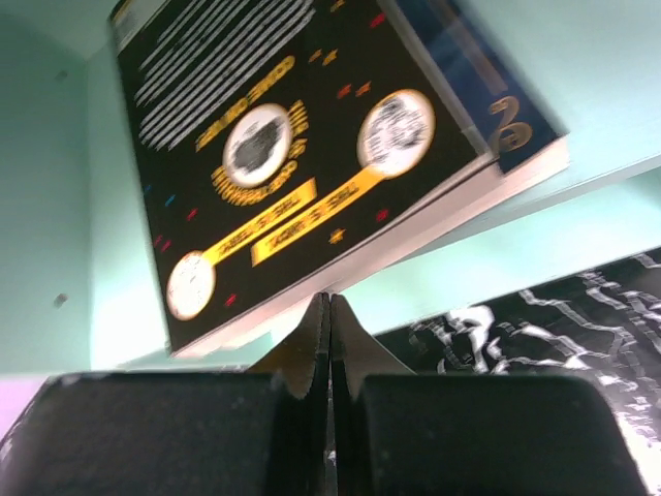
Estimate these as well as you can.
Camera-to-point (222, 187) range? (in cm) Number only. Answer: 15.0
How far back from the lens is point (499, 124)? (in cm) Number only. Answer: 11.1
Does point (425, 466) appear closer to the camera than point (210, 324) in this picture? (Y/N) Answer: Y.
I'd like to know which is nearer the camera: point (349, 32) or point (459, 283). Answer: point (349, 32)
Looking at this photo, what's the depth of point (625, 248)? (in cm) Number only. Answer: 26.8
